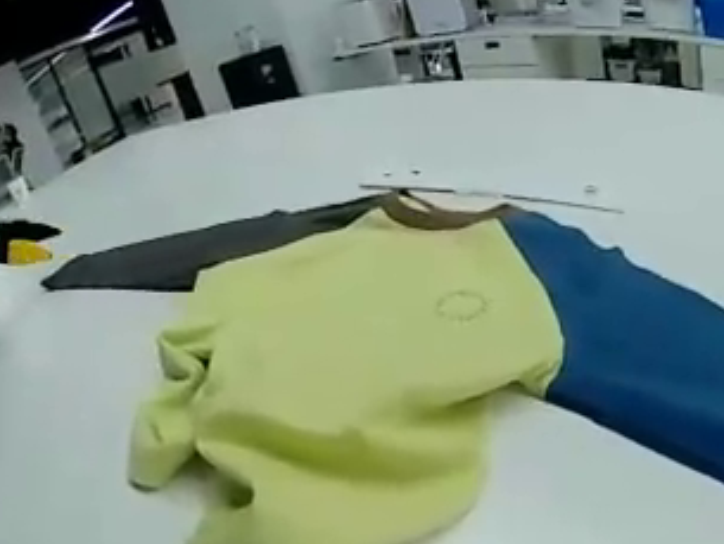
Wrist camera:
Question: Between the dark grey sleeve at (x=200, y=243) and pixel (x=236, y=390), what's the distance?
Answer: 331 mm

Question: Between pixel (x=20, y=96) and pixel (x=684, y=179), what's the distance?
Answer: 6408 mm

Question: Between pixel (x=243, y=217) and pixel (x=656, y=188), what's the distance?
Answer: 453 mm

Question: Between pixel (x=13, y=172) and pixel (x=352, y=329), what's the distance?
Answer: 5036 mm

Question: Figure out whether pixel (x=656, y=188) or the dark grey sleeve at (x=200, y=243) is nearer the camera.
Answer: Pixel (x=656, y=188)

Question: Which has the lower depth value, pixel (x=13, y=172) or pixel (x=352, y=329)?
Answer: Pixel (x=352, y=329)

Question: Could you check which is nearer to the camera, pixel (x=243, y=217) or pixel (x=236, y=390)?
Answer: Pixel (x=236, y=390)

